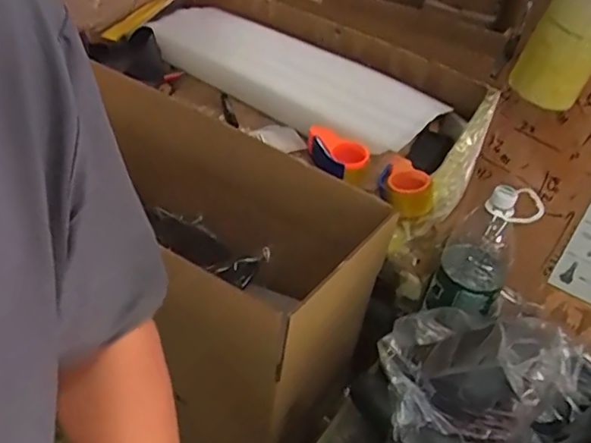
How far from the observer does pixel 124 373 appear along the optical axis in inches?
16.09

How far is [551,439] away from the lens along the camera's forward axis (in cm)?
76.2

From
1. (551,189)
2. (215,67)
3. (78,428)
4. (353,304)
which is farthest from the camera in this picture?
(215,67)

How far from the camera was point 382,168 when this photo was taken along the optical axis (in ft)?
3.623

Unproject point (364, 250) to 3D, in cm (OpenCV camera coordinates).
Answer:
(11.5, 4.9, 96.4)

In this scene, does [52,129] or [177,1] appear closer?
[52,129]

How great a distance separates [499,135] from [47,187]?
0.649 meters

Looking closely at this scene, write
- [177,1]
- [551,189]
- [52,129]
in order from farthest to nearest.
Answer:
1. [177,1]
2. [551,189]
3. [52,129]

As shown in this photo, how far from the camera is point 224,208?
1.131 meters

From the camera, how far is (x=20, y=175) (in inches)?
10.07

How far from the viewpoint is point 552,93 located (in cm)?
65.5

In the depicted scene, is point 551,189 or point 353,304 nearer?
point 551,189

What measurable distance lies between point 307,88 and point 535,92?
59.8 cm

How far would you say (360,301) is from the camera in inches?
43.23

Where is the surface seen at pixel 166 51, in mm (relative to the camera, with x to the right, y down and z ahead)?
(-323, -425, 1451)

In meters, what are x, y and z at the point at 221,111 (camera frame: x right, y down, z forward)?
(-0.167, -0.248, 1.311)

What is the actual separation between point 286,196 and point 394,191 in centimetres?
19.3

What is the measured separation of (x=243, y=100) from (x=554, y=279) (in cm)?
76.3

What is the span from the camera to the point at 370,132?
110.7cm

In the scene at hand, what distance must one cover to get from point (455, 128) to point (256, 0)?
66.0cm

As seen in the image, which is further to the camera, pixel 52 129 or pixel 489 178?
pixel 489 178

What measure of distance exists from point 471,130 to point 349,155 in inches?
9.42

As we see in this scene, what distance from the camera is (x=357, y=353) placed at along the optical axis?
46.43 inches
